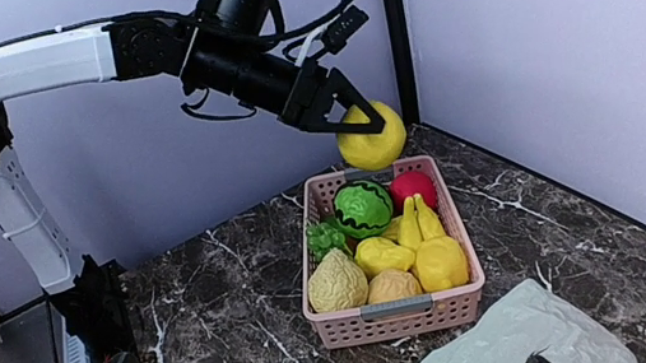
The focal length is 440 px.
Operator: Any idea how wide the yellow-green fruit at 338,284 is? Say it as you would aloud.
Robot: seven centimetres
Operator: In the real world, how wide is the toy watermelon at 363,205? Say it as you would aloud.
Robot: eight centimetres
Operator: Checking: how far is the basket at 367,324 from my camera right now? Say it as you would aloud.
Robot: forty-eight centimetres
